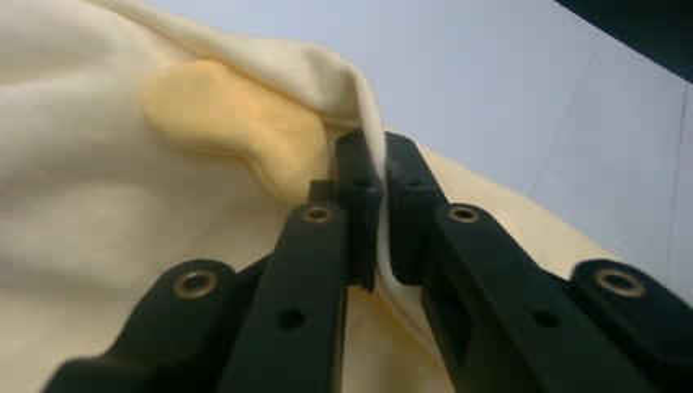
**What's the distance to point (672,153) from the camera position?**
11.2 inches.

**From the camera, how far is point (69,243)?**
4.5 inches.

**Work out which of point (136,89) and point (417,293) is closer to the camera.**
Point (417,293).

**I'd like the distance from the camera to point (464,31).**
11.4 inches.

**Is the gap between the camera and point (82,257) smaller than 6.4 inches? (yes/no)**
Yes.

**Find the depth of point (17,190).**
4.3 inches.

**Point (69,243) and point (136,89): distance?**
2.2 inches.

